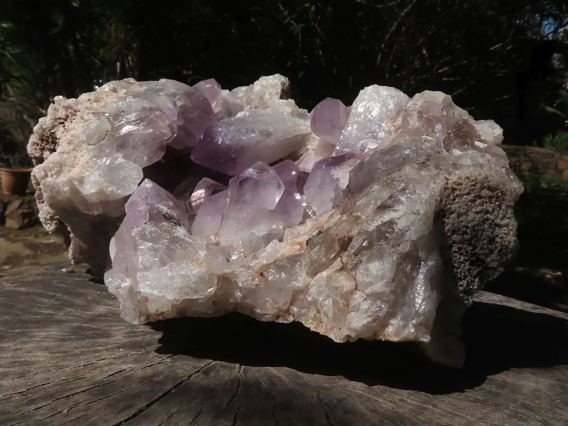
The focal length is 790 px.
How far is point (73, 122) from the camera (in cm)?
48.8
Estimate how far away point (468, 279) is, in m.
0.410
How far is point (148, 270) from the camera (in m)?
0.416
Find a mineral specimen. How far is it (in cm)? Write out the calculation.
Position in the image: (280, 204)
Endpoints: (35, 173), (512, 234)
Size in pixels = sqrt((512 - 35)^2 + (234 - 173)^2) = 481 px
Actual size ≈ 26.5 cm
Depth = focal length * actual size / size in pixels = 790 * 26.5 / 481 = 43.5 cm
